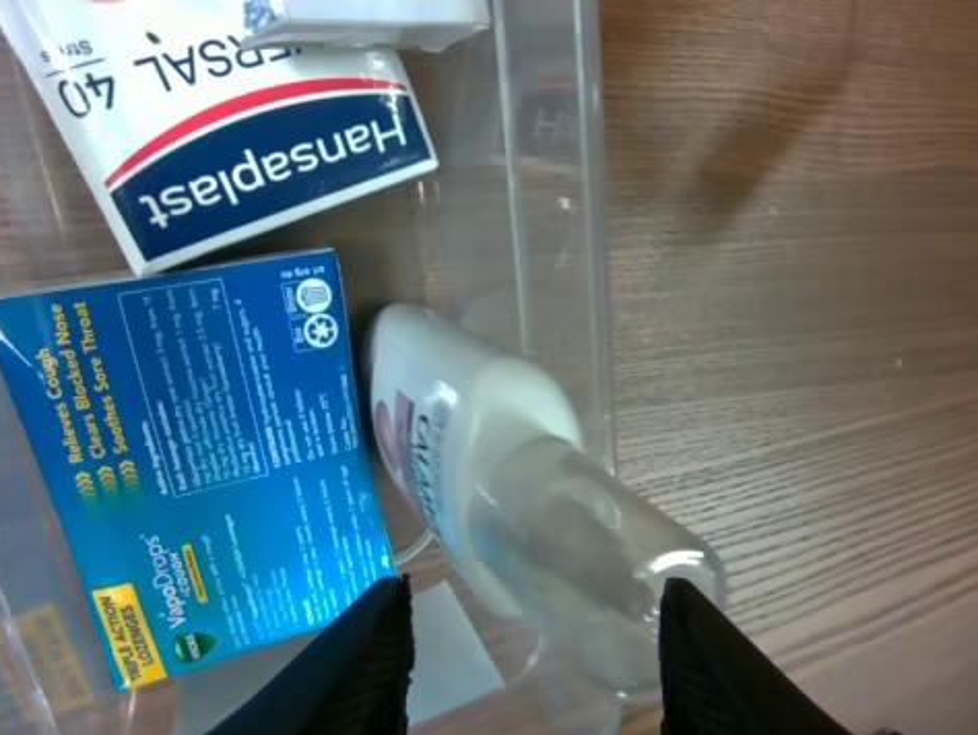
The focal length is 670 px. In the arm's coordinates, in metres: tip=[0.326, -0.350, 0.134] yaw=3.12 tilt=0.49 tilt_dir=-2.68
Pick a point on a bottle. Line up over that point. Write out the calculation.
Bottle: pixel (463, 413)
Where the gripper would land: (423, 472)
Offset right in the image ≈ 0.007 m
Offset up in the image ≈ 0.014 m
Image right, in the arm's axes = (cos(yaw), sin(yaw)) = (cos(3.12), sin(3.12)) = (-1.000, 0.022)
Image up, in the arm's axes = (-sin(yaw), cos(yaw)) = (-0.022, -1.000)
Move = offset right * image right + offset up * image up = 0.007 * (-1.000, 0.022) + 0.014 * (-0.022, -1.000) = (-0.007, -0.014) m
Target = tip + move = (0.326, -0.350) + (-0.007, -0.014) = (0.319, -0.364) m
Distance to move = sqrt((-0.007)^2 + (-0.014)^2) = 0.016 m
Lined up already (within 0.02 m)? 0.016 < 0.02, so yes
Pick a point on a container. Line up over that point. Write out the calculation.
Container: pixel (471, 240)
Where the gripper would land: (423, 472)
Offset right in the image ≈ 0.041 m
Offset up in the image ≈ 0.045 m
Image right, in the arm's axes = (cos(yaw), sin(yaw)) = (cos(3.12), sin(3.12)) = (-1.000, 0.022)
Image up, in the arm's axes = (-sin(yaw), cos(yaw)) = (-0.022, -1.000)
Move = offset right * image right + offset up * image up = 0.041 * (-1.000, 0.022) + 0.045 * (-0.022, -1.000) = (-0.042, -0.044) m
Target = tip + move = (0.326, -0.350) + (-0.042, -0.044) = (0.284, -0.394) m
Distance to move = sqrt((-0.042)^2 + (-0.044)^2) = 0.061 m
Lined up already (within 0.02 m)? 0.061 >= 0.02, so no
